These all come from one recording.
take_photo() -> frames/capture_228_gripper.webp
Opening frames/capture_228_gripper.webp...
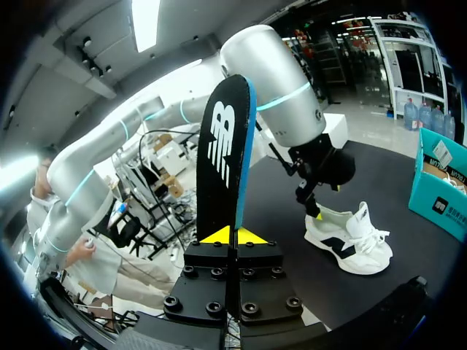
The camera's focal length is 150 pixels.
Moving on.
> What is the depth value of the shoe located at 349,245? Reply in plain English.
The distance from the camera to the shoe located at 349,245 comes out to 256 mm.
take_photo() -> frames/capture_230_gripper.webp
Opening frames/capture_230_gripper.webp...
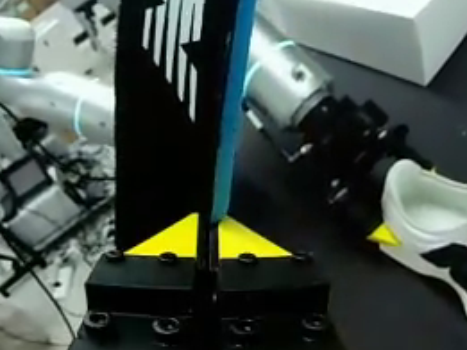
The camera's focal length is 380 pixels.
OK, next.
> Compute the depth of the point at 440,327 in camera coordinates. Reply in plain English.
The distance from the camera to the point at 440,327 is 353 mm.
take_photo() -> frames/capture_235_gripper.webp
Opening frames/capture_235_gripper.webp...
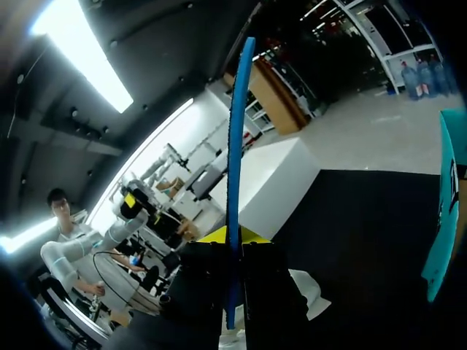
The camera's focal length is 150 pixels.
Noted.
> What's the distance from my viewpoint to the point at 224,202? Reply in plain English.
The point at 224,202 is at a depth of 488 mm.
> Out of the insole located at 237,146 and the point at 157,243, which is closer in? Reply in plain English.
Between the point at 157,243 and the insole located at 237,146, the nearer to the camera turns out to be the insole located at 237,146.
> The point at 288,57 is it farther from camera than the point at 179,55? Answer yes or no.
no
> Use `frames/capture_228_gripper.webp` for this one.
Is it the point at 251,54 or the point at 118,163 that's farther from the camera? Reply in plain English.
Between the point at 118,163 and the point at 251,54, the one that lies farther from the camera is the point at 118,163.
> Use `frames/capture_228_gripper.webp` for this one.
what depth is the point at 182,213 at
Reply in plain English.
The distance from the camera to the point at 182,213 is 2047 mm.
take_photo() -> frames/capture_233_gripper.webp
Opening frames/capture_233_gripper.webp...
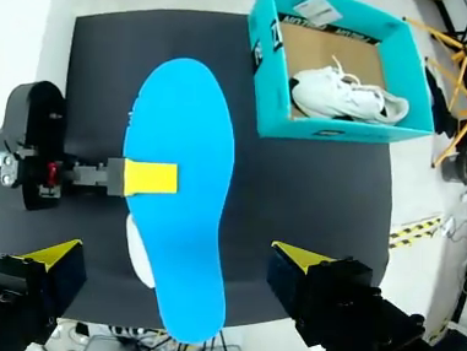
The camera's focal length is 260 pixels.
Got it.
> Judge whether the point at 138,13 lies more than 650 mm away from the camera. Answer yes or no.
no
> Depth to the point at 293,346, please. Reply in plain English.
From where the picture was taken, the point at 293,346 is about 1393 mm away.
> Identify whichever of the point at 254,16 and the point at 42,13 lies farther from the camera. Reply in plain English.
Measured from the camera, the farther of the point at 254,16 and the point at 42,13 is the point at 254,16.
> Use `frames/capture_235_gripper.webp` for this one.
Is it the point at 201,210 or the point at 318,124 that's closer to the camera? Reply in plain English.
Of the two, the point at 201,210 and the point at 318,124, the one nearest the camera is the point at 318,124.
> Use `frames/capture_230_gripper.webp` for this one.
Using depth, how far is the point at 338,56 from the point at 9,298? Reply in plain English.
As the crow flies, the point at 338,56 to the point at 9,298 is 2043 mm.
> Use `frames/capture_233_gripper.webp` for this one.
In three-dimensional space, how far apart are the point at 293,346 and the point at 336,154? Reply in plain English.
Between the point at 293,346 and the point at 336,154, the distance is 1422 mm.
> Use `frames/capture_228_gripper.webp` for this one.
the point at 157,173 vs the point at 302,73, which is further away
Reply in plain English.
Ranking the point at 157,173 and the point at 302,73 by depth, the farther comes out as the point at 157,173.
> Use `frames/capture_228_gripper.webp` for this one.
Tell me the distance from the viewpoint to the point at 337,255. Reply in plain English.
The point at 337,255 has a depth from the camera of 283 mm.
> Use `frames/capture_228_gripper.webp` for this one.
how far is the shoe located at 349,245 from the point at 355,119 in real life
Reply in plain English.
The distance from the point at 355,119 to the shoe located at 349,245 is 2802 mm.
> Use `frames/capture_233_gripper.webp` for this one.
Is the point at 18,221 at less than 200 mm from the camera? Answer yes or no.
no
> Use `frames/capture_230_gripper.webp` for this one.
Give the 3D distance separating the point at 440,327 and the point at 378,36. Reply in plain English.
A straight line from the point at 440,327 to the point at 378,36 would be 468 mm long.
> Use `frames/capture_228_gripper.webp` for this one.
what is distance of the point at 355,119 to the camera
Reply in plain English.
The point at 355,119 appears at a camera distance of 2016 mm.
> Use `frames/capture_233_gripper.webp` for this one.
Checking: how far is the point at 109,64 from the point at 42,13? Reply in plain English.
Straight-line distance, the point at 109,64 to the point at 42,13: 187 mm.
